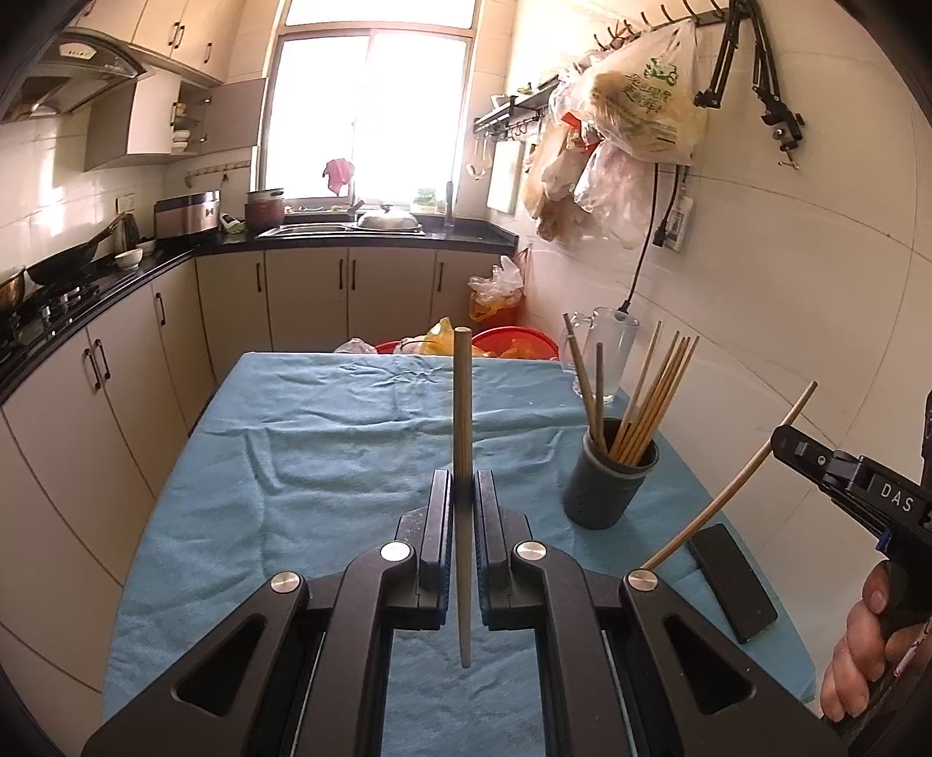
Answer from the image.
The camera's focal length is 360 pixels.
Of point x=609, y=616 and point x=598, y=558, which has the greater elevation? Point x=609, y=616
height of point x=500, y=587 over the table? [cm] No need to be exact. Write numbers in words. Twenty-two centimetres
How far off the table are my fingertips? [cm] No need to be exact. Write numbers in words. Twenty centimetres
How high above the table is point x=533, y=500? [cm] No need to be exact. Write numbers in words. Zero centimetres
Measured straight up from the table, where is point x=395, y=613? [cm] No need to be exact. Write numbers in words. Twenty-two centimetres
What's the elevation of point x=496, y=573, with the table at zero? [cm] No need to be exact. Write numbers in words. Twenty-two centimetres
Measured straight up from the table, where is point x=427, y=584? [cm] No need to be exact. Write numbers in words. Twenty-two centimetres
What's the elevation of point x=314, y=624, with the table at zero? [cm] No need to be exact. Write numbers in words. Twenty-two centimetres
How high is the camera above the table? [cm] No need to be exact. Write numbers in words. Thirty centimetres
